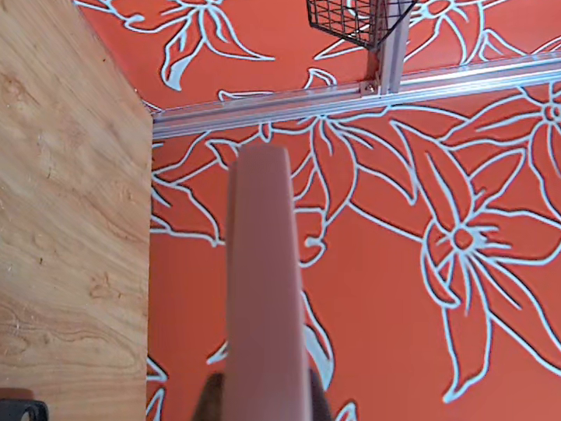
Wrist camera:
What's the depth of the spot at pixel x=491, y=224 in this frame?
About 807 mm

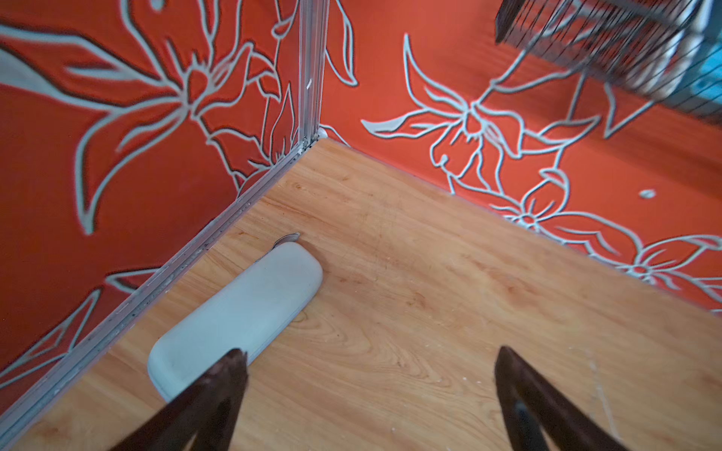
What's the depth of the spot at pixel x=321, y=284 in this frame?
About 347 mm

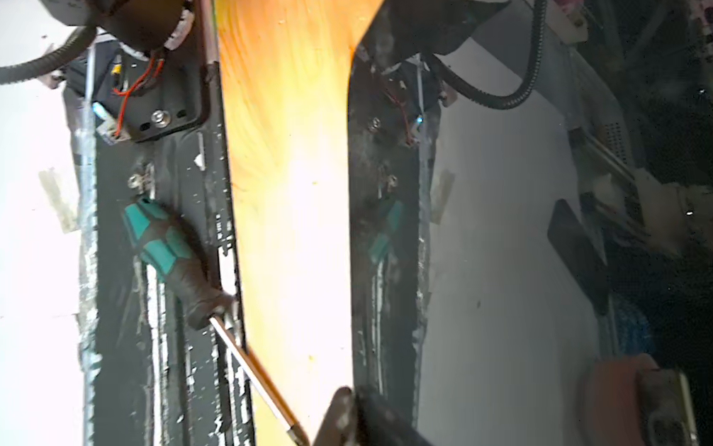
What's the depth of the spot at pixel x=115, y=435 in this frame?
About 374 mm

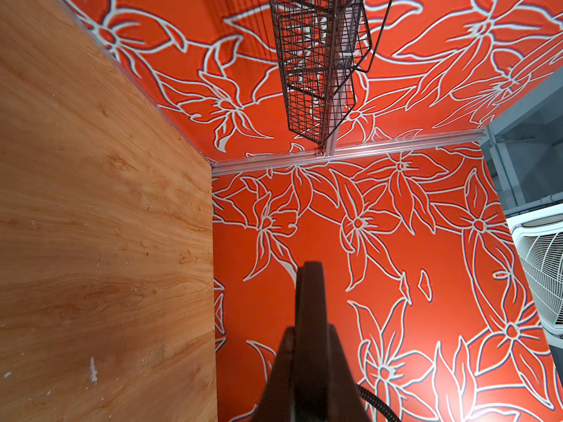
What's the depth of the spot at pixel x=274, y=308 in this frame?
About 739 mm

